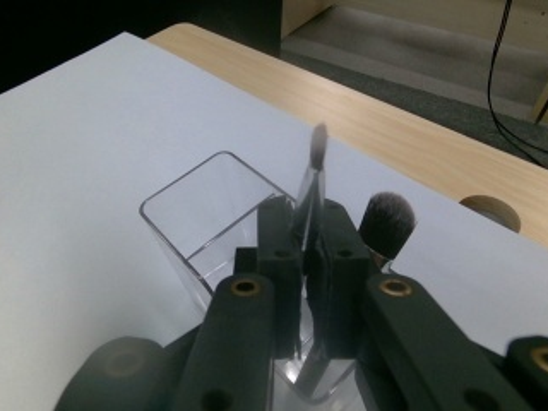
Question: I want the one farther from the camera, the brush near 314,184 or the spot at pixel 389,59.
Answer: The spot at pixel 389,59

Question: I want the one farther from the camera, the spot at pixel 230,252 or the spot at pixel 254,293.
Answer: The spot at pixel 230,252

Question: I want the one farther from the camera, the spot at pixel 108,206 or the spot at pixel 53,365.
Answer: The spot at pixel 108,206

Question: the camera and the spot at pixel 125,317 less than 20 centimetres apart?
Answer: No

